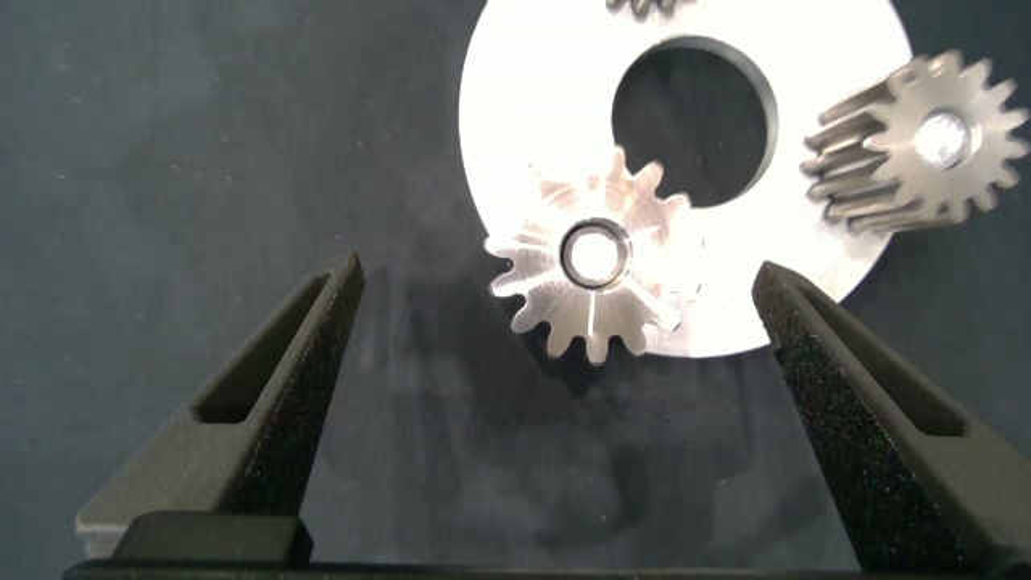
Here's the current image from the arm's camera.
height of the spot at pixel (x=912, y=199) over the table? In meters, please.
0.031 metres
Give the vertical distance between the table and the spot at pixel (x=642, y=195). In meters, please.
0.041 metres
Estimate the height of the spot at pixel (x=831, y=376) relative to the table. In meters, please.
0.066 metres
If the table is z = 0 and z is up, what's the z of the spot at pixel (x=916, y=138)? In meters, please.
0.031 metres
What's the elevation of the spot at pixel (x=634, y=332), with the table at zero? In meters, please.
0.045 metres
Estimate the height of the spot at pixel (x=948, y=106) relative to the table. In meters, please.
0.030 metres
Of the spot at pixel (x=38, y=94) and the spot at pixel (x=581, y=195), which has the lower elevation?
the spot at pixel (x=38, y=94)
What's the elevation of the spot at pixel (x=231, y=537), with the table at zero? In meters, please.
0.091 metres
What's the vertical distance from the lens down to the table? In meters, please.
0.153 metres
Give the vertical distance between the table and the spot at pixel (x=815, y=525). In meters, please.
0.000 metres
